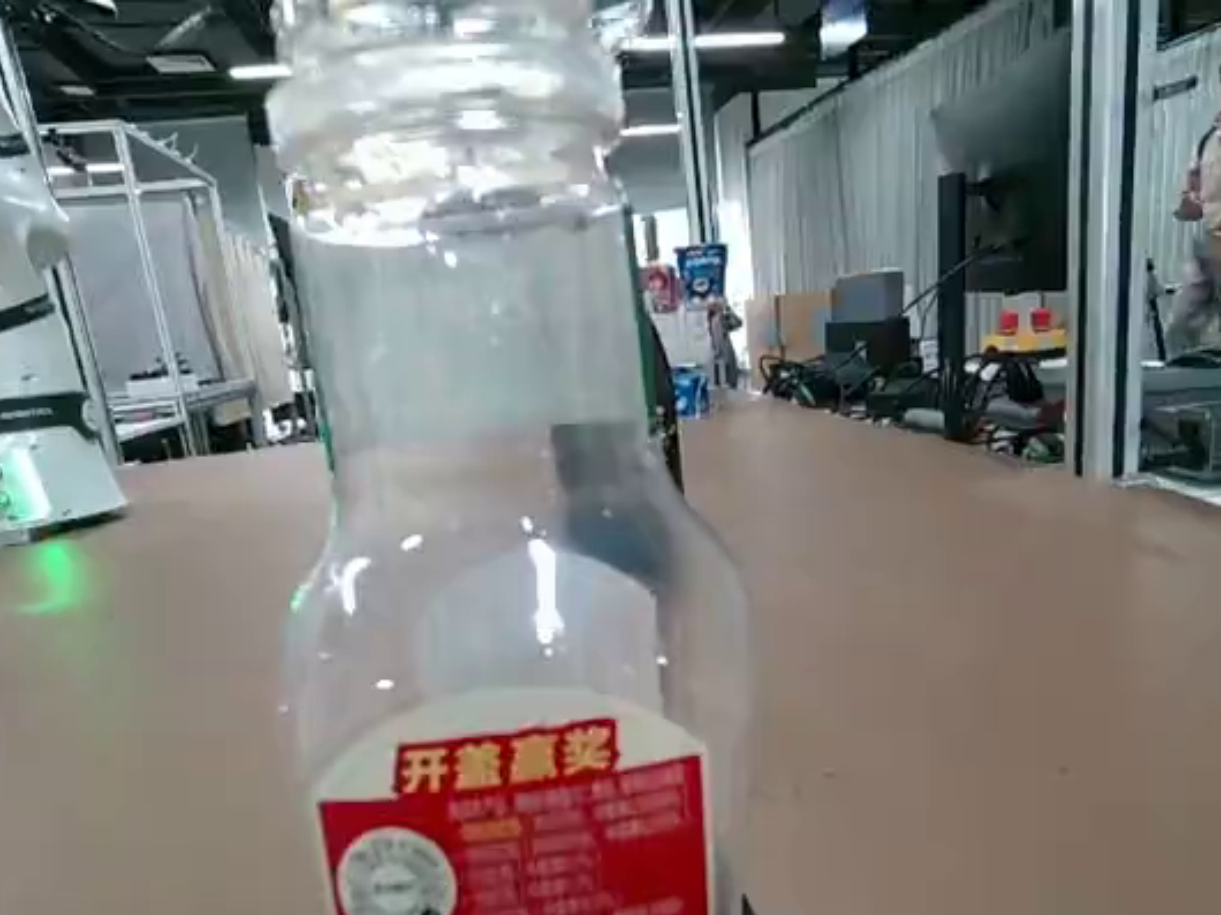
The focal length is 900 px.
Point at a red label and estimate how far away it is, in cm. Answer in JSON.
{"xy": [519, 897], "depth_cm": 9.5}
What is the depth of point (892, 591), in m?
0.514
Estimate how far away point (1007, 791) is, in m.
0.302
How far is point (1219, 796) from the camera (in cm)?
28.6
